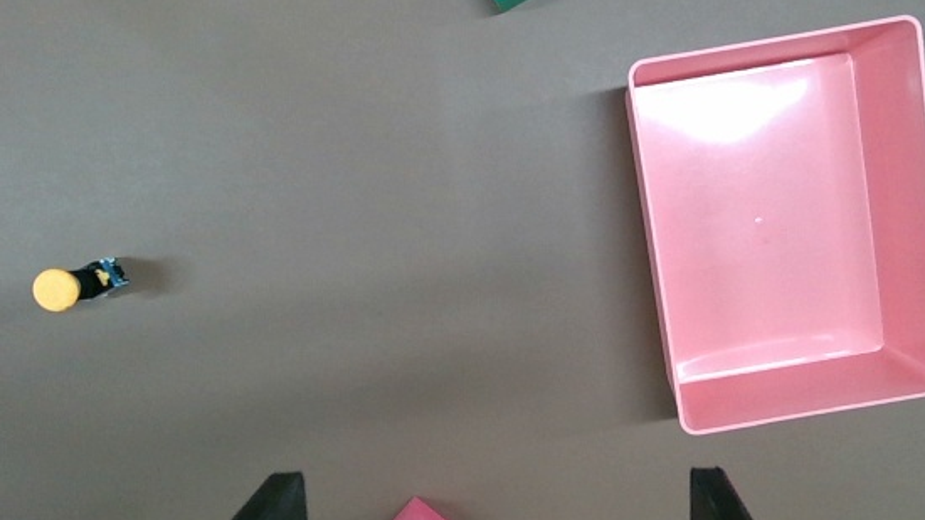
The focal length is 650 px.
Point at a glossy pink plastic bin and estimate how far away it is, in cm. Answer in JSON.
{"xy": [786, 153], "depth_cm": 63.1}
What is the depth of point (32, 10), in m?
0.615
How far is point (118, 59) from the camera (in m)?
0.621
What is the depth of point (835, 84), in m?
0.623
